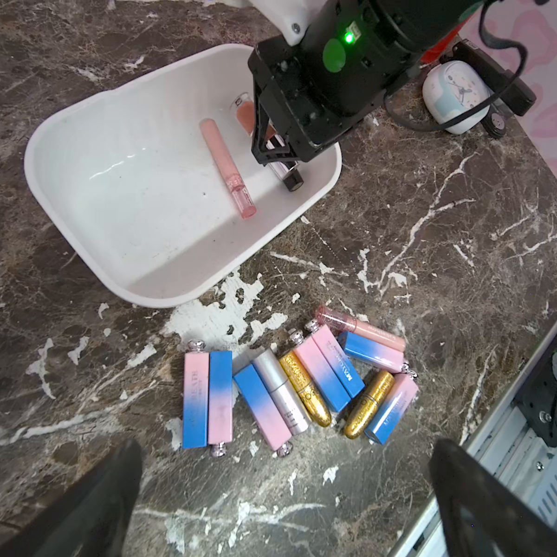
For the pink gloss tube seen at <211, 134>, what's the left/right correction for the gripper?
left 77 millimeters
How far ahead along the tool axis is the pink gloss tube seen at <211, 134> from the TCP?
288 millimeters
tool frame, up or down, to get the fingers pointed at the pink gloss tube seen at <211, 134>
up
